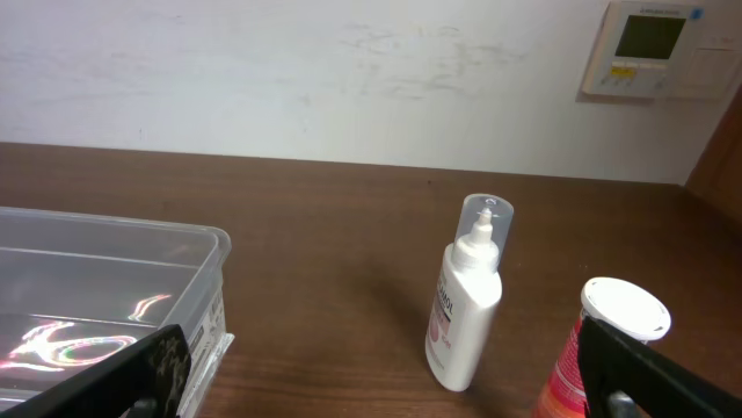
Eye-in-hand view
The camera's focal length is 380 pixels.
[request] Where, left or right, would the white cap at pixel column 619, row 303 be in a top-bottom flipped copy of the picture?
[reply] right
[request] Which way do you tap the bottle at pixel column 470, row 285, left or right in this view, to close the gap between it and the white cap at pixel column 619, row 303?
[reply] right
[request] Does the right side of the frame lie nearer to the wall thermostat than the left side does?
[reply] yes
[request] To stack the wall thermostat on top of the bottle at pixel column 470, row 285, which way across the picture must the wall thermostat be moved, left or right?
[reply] left
